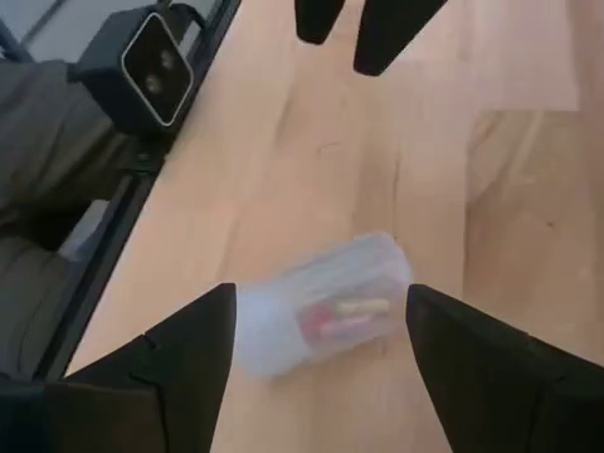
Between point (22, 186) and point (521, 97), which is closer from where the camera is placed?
point (521, 97)

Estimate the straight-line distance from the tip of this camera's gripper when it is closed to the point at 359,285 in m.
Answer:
0.03

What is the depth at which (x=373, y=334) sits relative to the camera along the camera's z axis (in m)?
0.14

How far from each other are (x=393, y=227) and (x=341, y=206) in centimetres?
2.4

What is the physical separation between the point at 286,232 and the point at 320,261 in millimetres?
34

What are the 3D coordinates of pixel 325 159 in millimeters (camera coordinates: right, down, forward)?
(11, -32, 194)

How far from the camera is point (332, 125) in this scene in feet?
0.67

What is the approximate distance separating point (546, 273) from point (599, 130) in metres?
0.07

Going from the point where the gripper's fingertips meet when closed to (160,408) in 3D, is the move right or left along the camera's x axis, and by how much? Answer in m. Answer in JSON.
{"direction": "left", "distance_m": 0.027}

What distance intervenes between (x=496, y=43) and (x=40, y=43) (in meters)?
2.07

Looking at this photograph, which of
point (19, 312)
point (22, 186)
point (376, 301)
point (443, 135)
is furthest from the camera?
point (22, 186)

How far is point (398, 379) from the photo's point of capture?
0.14m

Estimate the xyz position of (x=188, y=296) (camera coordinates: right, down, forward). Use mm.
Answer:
(-48, 29, 168)

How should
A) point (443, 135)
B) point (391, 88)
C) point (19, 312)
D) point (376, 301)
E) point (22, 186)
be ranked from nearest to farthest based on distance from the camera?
point (376, 301) < point (443, 135) < point (391, 88) < point (19, 312) < point (22, 186)

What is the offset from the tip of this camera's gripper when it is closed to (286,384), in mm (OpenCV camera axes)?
(-13, 36, 34)

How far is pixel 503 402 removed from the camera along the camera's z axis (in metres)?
0.07

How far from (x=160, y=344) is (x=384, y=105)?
0.17 m

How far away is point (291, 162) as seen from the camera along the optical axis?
196 mm

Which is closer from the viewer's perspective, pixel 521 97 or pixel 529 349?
pixel 529 349

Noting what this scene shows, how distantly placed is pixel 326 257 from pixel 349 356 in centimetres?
3.6

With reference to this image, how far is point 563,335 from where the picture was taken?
0.14 m

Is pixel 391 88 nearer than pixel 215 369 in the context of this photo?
No

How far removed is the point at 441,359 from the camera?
0.291 feet

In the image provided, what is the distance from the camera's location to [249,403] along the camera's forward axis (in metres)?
0.14

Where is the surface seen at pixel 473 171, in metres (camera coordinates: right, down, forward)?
(0.073, -0.023, 0.175)

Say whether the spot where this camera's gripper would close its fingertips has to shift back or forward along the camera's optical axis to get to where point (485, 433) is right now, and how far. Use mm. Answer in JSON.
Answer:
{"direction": "back", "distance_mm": 35}

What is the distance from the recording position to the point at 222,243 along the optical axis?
179mm
